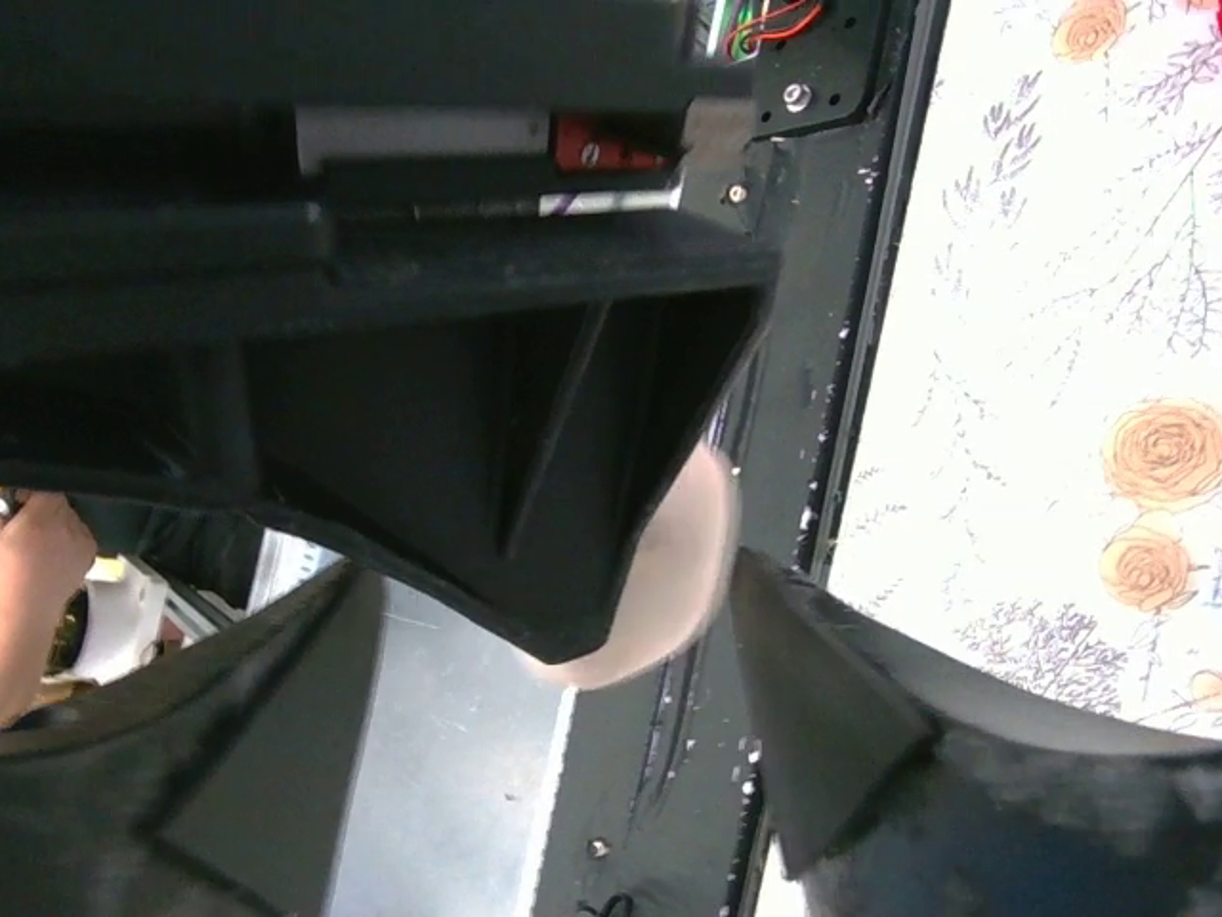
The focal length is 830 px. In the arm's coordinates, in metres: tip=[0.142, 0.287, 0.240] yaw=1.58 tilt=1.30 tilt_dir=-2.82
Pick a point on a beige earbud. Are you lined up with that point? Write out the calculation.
Beige earbud: pixel (674, 587)
Where the gripper would land if lowered straight down: (1037, 638)
Error right in the picture ≈ 0.019 m (as if seen from straight overhead; perspective puts the point's pixel left of the landing spot)
Error up in the picture ≈ -0.004 m
Picture right, in the arm's axes = (cos(yaw), sin(yaw)) = (cos(1.58), sin(1.58)) = (-0.009, 1.000)
Picture up, in the arm's axes = (-sin(yaw), cos(yaw)) = (-1.000, -0.009)
Move = error right · picture right + error up · picture up = 0.019 · (-0.009, 1.000) + (-0.004) · (-1.000, -0.009) = (0.004, 0.019) m
New position = tip + move = (0.142, 0.287) + (0.004, 0.019) = (0.146, 0.306) m
Distance to move = √(0.004² + 0.019²) = 0.019 m
Lined up (within 0.02 m)? 0.019 < 0.02, so yes
